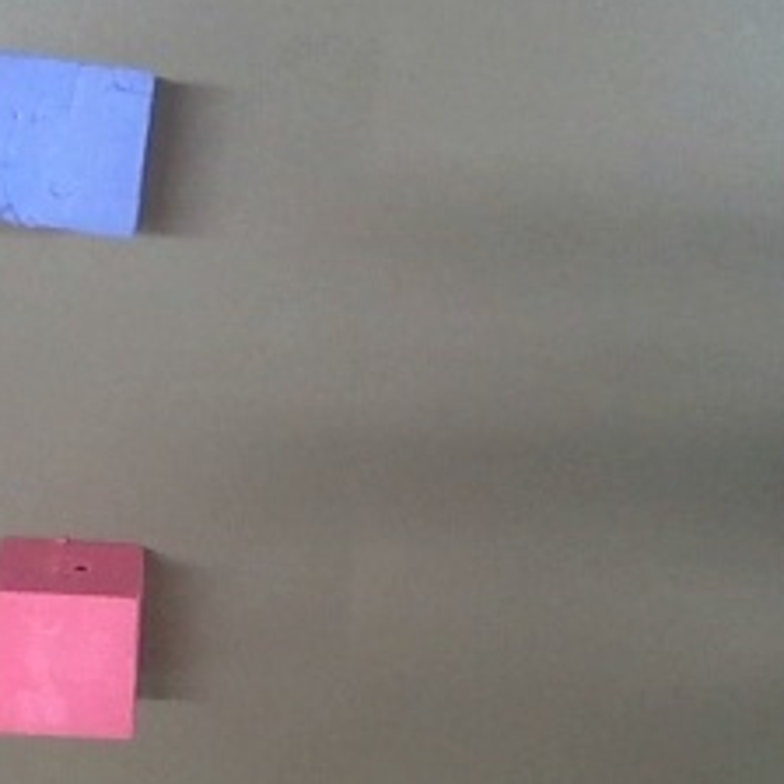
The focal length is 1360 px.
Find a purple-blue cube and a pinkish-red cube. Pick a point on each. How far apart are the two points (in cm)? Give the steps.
Purple-blue cube: pixel (61, 145), depth ≈ 47.7 cm
Pinkish-red cube: pixel (61, 642), depth ≈ 51.9 cm
Difference in the image plane ≈ 18.2 cm
Depth difference = 51.9 - 47.7 = 4.2 cm
Straight-line distance = sqrt(difference in the image plane^2 + depth difference^2) = sqrt(18.2^2 + 4.2^2) = 18.7 cm
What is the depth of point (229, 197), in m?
0.540
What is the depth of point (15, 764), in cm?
59.2
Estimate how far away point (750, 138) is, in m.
0.537
